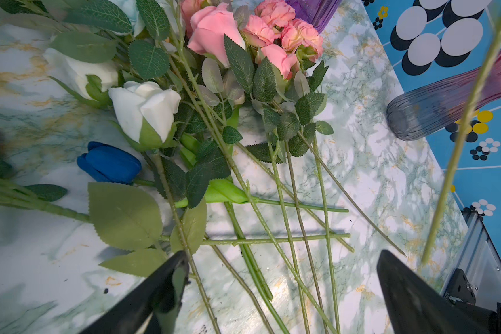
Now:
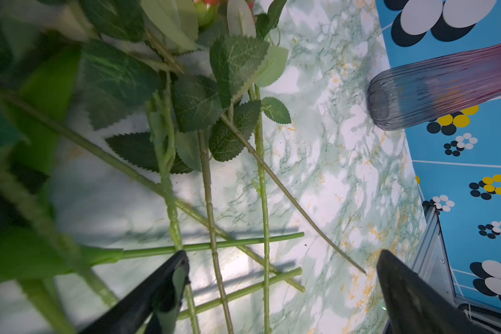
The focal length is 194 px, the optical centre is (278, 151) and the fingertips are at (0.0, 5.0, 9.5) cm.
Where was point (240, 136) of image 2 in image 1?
[307, 142]
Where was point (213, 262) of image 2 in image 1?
[297, 216]
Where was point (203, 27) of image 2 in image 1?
[285, 90]
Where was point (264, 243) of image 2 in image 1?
[324, 210]
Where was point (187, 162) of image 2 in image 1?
[280, 157]
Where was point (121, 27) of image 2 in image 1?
[264, 97]
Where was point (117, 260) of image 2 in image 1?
[256, 202]
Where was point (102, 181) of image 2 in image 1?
[245, 167]
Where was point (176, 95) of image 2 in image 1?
[279, 122]
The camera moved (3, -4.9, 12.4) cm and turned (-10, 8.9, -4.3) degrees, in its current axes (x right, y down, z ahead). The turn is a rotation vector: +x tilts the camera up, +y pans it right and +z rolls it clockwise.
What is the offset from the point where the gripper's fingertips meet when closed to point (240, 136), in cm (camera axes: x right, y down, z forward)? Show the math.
In image 1: (307, 142)
Lens distortion: small
With the camera's turn undone = (307, 142) rotated by (10, -8.9, 4.3) degrees = (279, 109)
Parallax in x = 279 - 240 = 39 px
Pixels from centre = 279 - 278 = 1 px
Depth = (focal length * move right - pixels from centre * move ahead) / parallax = (194 * 3 - 1 * 12.4) / 39 = (582 - 12.4) / 39 = 569.6 / 39 = 14.6 cm
Right of the camera = (x - centre x) * depth / focal length = (240 - 278) * 14.6 / 194 = -2.9 cm
Down from the camera = (y - centre y) * depth / focal length = (136 - 151) * 14.6 / 194 = -1.1 cm
From the fingertips = (right, down, depth) - fingertips = (-2.9, -1.1, 14.6) - (0.0, 5.0, 9.5) = (-2.9, -6.1, 5.1) cm
Would the fingertips close on that exact spot? no
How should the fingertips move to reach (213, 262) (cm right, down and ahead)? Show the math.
In image 1: (297, 216)
Lens distortion: small
With the camera's turn undone = (297, 216) rotated by (10, -8.9, 4.3) degrees = (263, 180)
Parallax in y = 180 - 262 = -82 px
Pixels from centre = 180 - 151 = 29 px
Depth = (focal length * move down - pixels from centre * move ahead) / parallax = (194 * (-4.9) - 29 * 12.4) / (-82) = (-950.6 - 359.6) / (-82) = -1310.2 / (-82) = 16.0 cm
Right of the camera ~ -5.4 cm
Down from the camera ~ 8.6 cm
From the fingertips = (right, down, depth) - fingertips = (-5.4, 8.6, 16.0) - (0.0, 5.0, 9.5) = (-5.4, 3.6, 6.5) cm
Would the fingertips close on that exact spot? no
